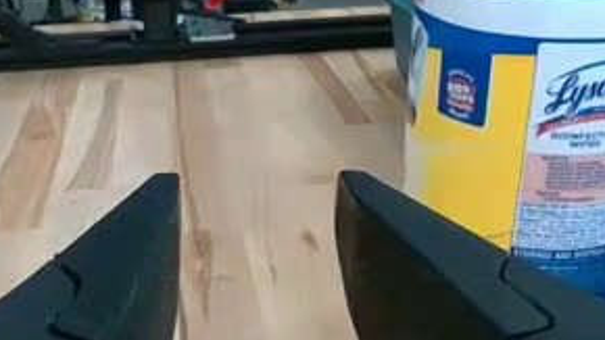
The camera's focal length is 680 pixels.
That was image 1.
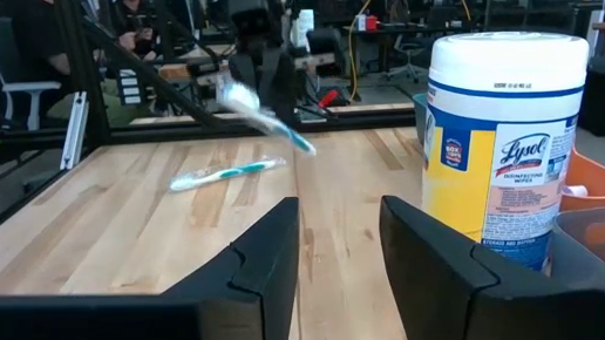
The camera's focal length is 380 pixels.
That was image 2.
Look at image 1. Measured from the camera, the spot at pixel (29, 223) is 0.438 m away.
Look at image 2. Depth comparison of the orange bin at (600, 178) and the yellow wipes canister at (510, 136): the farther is the orange bin.
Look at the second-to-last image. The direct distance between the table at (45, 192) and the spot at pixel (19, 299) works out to 0.441 m.
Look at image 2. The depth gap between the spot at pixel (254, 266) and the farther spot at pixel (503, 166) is 0.130 m.
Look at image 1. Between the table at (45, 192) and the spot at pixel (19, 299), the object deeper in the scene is the table at (45, 192).
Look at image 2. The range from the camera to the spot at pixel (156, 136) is 0.757 m.
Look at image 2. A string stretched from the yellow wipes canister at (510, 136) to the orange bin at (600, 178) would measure 0.337 m.
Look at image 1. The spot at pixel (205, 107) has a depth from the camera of 0.627 m.
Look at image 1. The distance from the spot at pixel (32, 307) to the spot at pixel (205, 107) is 0.572 m.
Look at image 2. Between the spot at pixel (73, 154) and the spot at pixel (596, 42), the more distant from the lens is the spot at pixel (596, 42).
